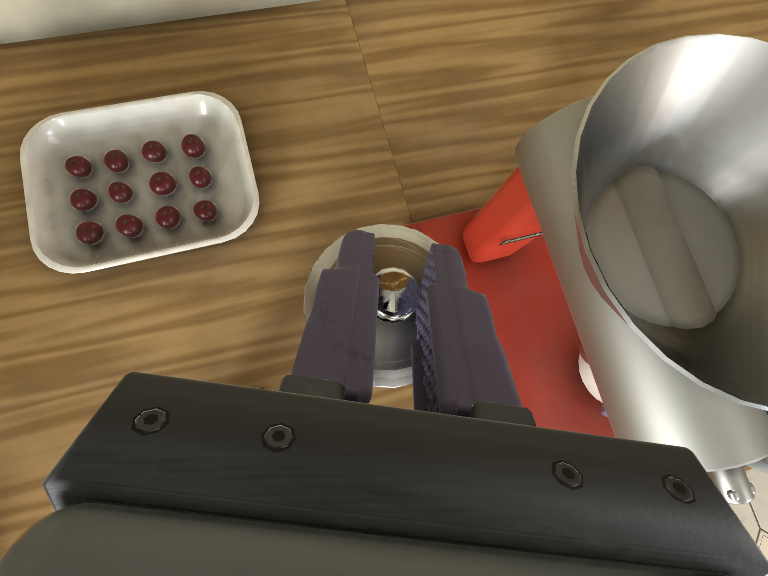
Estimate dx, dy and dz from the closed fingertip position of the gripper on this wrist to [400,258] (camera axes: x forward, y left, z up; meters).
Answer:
(0.017, -0.002, 0.006)

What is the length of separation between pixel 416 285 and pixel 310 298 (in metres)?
0.044

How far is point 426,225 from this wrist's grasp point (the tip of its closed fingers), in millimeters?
281

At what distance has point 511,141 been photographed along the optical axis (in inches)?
18.51

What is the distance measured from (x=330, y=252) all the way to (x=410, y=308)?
0.145ft

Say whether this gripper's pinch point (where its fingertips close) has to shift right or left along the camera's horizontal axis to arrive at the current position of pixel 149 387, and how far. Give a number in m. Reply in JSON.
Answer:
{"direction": "left", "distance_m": 0.040}

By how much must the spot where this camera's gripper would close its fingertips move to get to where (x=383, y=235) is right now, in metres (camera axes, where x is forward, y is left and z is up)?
(0.019, 0.005, 0.016)

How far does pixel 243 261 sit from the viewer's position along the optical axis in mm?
410

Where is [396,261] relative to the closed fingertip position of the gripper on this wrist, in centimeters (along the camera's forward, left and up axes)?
(1.6, -0.1, 0.5)

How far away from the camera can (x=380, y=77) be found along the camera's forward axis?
47.0 centimetres

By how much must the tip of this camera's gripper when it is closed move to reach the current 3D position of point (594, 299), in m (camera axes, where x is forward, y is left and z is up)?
(0.075, -0.111, -0.013)

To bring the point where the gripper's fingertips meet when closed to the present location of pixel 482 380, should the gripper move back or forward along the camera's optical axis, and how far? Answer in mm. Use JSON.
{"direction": "back", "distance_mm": 63}

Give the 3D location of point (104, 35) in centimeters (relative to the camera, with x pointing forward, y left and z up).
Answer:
(44.5, 29.9, 27.0)

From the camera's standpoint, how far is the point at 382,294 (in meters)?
0.147

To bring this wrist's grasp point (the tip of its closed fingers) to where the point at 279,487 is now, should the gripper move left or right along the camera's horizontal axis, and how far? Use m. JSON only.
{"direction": "left", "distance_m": 0.018}

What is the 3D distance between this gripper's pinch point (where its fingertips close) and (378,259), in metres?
0.018

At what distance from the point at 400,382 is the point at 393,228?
0.063 m

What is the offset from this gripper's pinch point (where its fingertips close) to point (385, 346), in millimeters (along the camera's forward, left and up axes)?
(9, 4, -29)

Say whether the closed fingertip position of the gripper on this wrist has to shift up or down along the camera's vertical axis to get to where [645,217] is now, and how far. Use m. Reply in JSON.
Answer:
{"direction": "up", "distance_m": 0.030}

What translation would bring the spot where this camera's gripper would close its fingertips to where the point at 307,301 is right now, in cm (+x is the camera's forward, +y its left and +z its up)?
(1.2, 3.5, -1.2)
